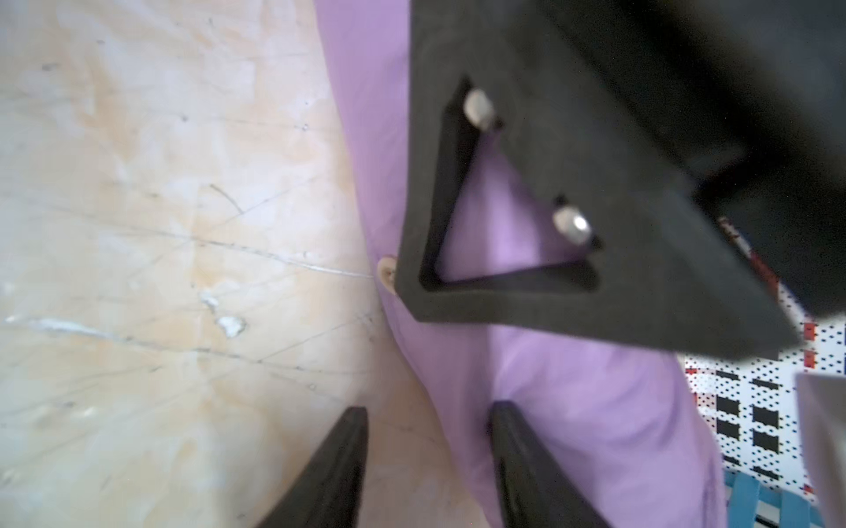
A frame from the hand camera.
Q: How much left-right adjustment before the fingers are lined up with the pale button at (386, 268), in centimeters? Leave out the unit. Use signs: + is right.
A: -1.4
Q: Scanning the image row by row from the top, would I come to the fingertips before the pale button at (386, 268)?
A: no
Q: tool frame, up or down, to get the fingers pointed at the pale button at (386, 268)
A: up
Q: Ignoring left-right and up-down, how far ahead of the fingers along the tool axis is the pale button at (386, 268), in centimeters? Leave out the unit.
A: 2.9
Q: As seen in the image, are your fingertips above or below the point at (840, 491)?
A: above
